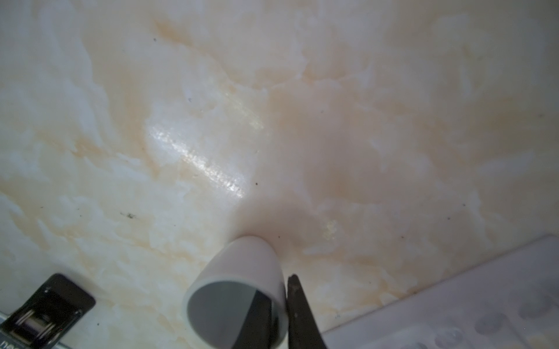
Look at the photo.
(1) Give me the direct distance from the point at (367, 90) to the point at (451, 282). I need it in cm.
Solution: 11.3 cm
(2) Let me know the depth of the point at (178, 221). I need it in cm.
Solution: 11.4 cm
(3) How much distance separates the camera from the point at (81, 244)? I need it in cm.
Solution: 12.4 cm
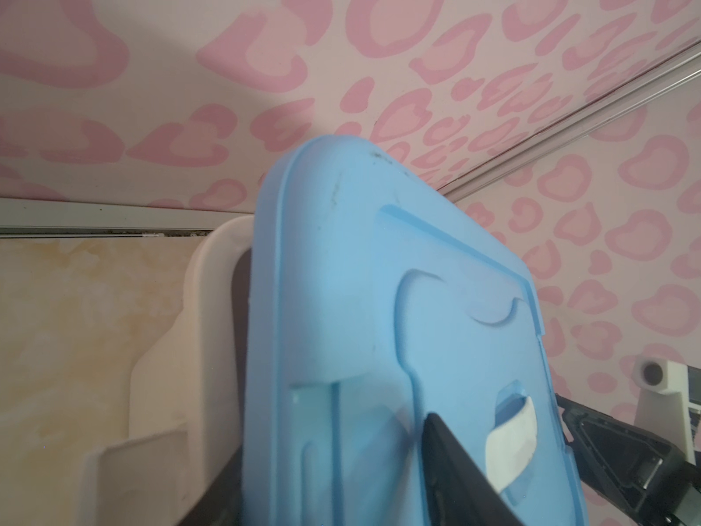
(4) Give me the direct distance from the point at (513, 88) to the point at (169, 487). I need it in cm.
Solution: 42.0 cm
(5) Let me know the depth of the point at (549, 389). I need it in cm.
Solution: 23.7 cm
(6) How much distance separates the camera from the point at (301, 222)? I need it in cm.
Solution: 7.6 cm
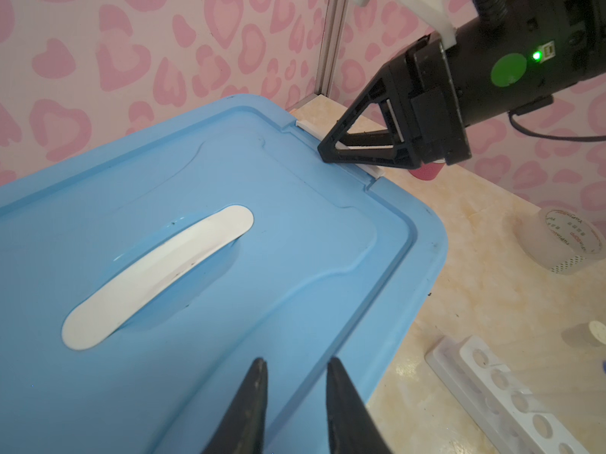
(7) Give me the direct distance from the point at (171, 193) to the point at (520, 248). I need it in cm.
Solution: 52.9 cm
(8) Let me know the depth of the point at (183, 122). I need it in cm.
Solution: 21.6 cm
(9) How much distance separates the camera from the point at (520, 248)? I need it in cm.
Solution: 43.7 cm
